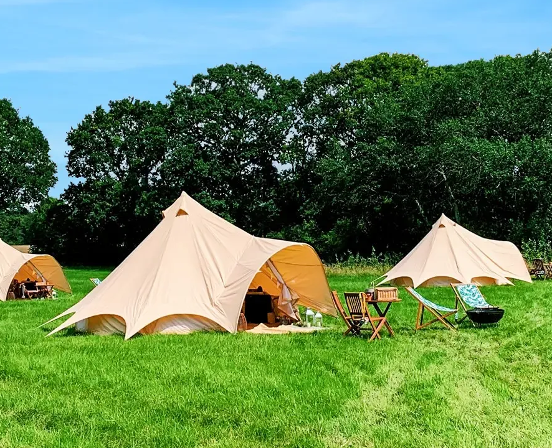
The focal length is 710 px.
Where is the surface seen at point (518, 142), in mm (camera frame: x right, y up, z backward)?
(9798, 3309, -29012)

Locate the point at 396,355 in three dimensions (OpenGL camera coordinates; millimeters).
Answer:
(1694, -1853, -10105)

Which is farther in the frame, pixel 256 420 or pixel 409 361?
pixel 409 361

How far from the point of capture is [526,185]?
28.4 meters

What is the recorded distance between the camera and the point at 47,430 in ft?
21.3

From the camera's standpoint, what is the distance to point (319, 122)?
129 feet

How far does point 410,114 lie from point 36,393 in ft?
87.4

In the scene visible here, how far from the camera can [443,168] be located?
31677mm

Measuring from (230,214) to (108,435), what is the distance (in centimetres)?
3124

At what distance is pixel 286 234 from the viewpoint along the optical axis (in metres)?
38.7

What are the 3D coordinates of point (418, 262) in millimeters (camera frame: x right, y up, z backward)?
(4426, -1186, -22291)

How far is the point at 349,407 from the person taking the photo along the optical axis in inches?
284

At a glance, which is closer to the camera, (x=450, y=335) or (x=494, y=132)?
(x=450, y=335)

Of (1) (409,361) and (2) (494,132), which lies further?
(2) (494,132)

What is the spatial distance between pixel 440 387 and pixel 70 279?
25611 millimetres

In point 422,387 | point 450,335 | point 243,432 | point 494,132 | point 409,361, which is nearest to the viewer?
point 243,432

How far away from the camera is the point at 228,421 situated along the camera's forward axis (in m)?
6.69

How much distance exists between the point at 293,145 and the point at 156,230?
25686mm

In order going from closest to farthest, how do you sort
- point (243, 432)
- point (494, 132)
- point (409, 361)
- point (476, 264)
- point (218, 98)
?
1. point (243, 432)
2. point (409, 361)
3. point (476, 264)
4. point (494, 132)
5. point (218, 98)

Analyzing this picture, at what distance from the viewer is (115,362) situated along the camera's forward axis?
9.79 meters

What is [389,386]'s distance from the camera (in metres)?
8.20

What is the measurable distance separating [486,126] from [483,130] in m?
0.23

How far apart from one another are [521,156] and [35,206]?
102ft
